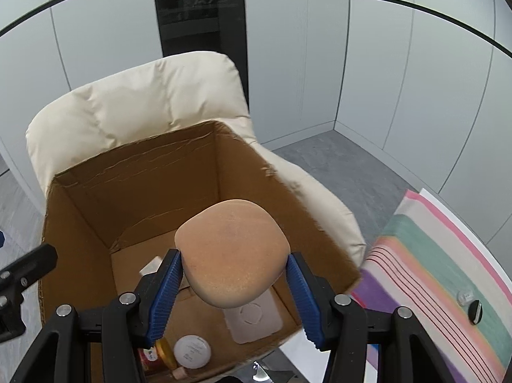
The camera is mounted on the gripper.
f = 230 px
**Compared to the tan sponge, does the striped cloth at [415, 258] lie to the left or the right in this wrist-camera image?**
right

**Is the tan sponge less wide than 78mm? Yes or no?**
Yes

**From the camera's view, to reach the cardboard box at [116, 210], which way must the tan sponge travel horizontally?**
left

**Compared with the tan sponge, is the striped cloth at [415, 258] closer to the camera or farther from it?**
farther

**Measured from the camera, is the cardboard box at [116, 210] farther or closer than the tan sponge?**
farther

